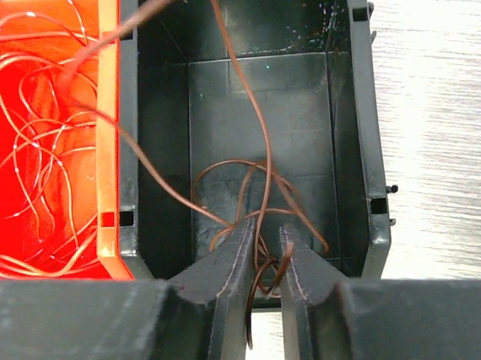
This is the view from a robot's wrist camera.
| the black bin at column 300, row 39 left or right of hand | right |
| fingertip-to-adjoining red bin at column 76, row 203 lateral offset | left 5 in |
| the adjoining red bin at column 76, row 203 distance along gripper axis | 2 in |
